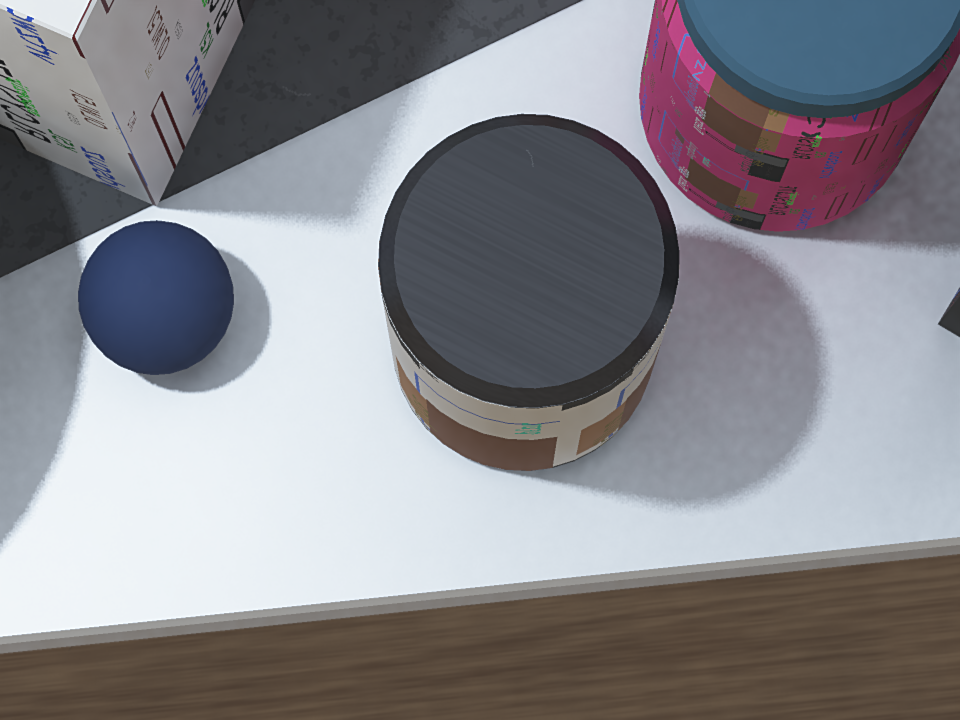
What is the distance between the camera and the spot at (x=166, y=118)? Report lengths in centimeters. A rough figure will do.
About 74 cm

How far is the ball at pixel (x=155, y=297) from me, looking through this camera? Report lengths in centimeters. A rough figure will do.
About 73 cm

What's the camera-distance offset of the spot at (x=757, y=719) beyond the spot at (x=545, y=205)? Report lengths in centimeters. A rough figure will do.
About 80 cm

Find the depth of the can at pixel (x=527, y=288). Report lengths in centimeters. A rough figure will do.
About 66 cm

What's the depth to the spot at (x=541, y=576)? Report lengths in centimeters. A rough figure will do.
About 76 cm

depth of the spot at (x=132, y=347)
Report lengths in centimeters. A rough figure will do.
About 74 cm

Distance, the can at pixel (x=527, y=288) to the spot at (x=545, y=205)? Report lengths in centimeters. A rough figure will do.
About 2 cm

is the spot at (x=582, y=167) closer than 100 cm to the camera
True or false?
True

